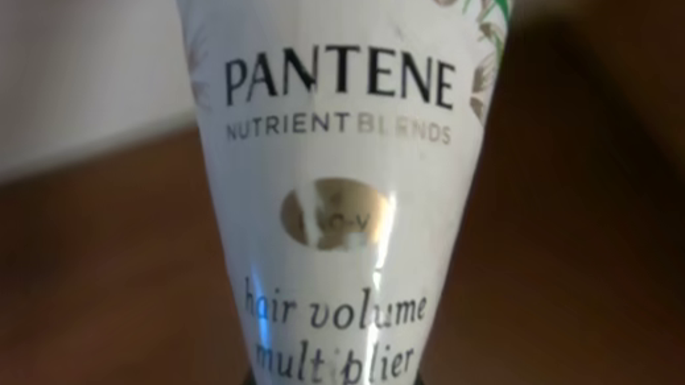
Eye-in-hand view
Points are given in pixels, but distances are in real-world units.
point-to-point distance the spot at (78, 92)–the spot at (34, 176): 80 millimeters
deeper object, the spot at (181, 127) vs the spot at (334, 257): The spot at (181, 127)
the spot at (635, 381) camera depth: 339 millimeters
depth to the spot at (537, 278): 357 millimeters
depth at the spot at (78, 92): 263 millimeters
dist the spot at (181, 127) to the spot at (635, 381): 411 millimeters
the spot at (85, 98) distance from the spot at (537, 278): 363 millimeters
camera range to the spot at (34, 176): 295 millimeters
